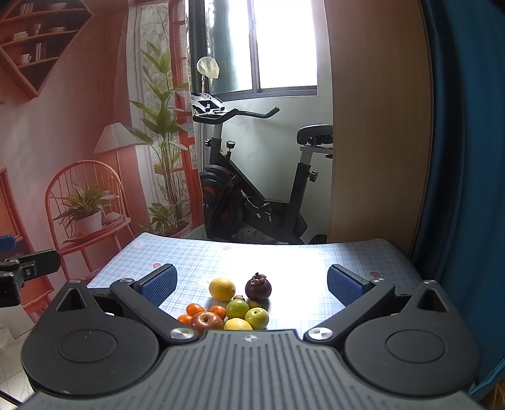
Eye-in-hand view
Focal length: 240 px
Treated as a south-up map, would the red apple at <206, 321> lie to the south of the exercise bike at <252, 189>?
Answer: no
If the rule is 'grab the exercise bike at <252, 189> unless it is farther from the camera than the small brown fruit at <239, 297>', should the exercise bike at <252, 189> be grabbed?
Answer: no
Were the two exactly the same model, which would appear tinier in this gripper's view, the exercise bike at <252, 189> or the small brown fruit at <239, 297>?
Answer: the exercise bike
